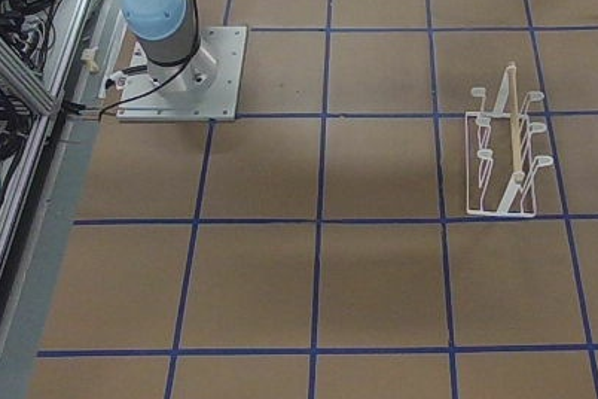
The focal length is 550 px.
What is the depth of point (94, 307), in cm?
98.4
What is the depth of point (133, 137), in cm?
115.4
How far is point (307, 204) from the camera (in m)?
1.08
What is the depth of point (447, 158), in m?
1.13
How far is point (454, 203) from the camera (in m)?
1.08
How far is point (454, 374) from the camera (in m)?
0.93
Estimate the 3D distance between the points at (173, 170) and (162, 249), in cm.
16.7
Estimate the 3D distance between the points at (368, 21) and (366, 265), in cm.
59.1
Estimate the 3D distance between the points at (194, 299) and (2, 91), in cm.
142.9
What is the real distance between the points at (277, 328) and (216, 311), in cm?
11.5
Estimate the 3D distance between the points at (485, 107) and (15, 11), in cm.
195.0
